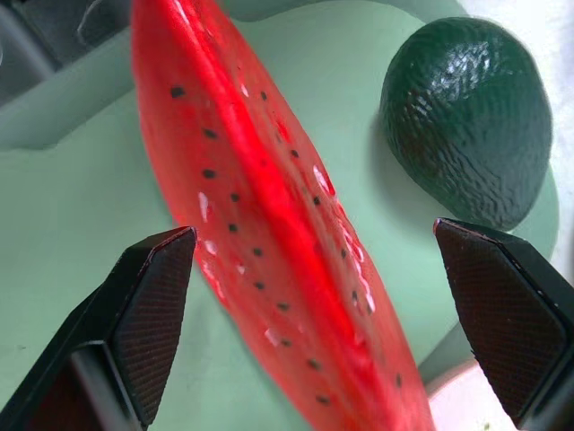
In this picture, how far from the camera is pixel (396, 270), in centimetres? 16.2
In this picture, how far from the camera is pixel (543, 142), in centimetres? 13.5
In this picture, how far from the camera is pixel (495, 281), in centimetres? 7.5
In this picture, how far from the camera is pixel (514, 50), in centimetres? 12.5
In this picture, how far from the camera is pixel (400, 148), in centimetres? 13.1
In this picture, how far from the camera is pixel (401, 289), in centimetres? 16.2
